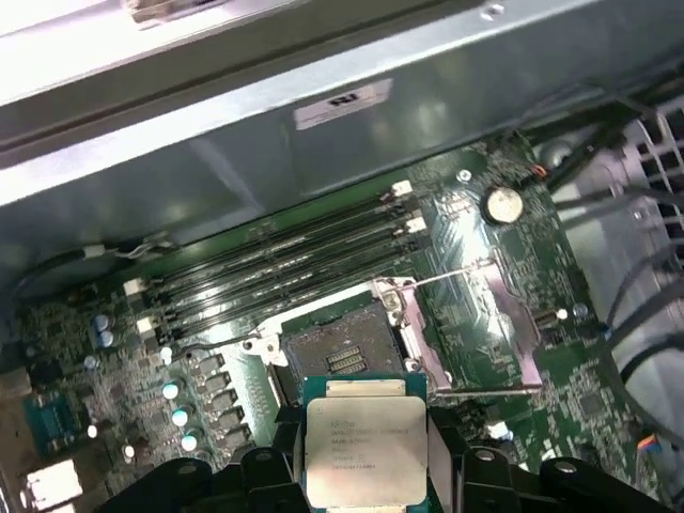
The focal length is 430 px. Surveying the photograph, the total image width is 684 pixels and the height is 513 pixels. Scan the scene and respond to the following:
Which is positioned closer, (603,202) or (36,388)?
(36,388)

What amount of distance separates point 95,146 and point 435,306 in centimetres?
19.0

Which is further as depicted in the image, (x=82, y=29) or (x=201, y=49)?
(x=82, y=29)

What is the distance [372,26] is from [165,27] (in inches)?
9.01

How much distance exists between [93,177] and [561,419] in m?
0.254

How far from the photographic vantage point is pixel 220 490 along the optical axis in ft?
0.336

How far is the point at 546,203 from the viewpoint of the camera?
0.243m

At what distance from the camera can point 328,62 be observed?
88mm

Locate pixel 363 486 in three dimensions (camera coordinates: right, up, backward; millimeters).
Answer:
(8, -79, -148)

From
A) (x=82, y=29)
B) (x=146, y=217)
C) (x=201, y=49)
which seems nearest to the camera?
(x=201, y=49)

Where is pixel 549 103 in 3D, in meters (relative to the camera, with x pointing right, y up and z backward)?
(0.114, 0.087, -0.228)

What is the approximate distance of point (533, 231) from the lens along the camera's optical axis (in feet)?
0.793

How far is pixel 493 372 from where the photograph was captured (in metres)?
0.237

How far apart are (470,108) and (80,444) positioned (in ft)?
0.822

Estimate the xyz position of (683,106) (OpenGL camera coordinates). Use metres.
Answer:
(0.175, 0.080, -0.214)

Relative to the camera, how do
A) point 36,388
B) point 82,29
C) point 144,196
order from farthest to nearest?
point 82,29, point 36,388, point 144,196

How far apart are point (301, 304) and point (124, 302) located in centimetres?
9.8

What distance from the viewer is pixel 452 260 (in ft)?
0.783

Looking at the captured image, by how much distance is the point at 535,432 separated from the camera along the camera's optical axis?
23.6 cm

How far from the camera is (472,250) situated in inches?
9.43

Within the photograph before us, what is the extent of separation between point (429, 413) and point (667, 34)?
181 mm

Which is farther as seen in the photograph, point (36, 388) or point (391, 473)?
point (36, 388)

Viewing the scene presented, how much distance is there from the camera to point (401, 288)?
234 mm
